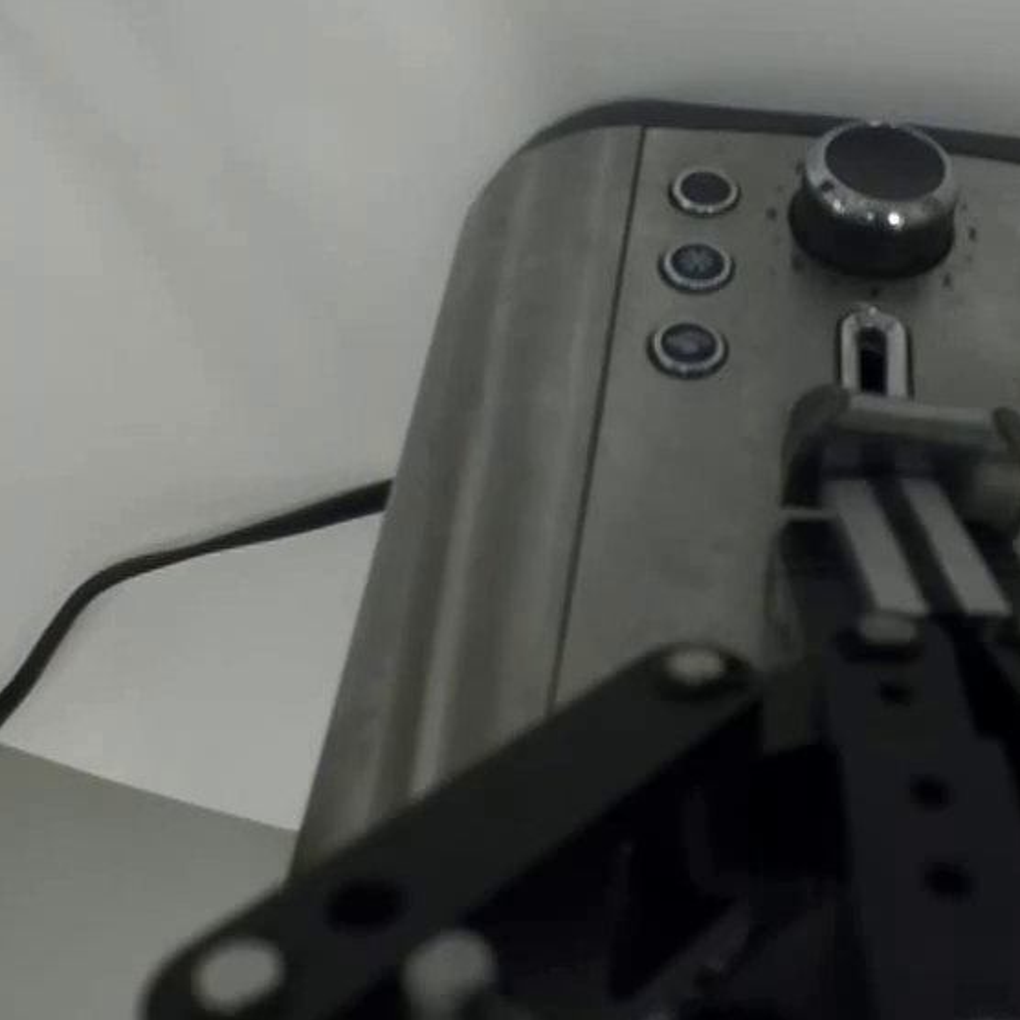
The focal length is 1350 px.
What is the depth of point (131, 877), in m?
0.757
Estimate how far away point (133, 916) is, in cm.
73.8
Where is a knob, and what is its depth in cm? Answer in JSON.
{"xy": [872, 213], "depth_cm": 20.3}
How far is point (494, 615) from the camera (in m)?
0.172
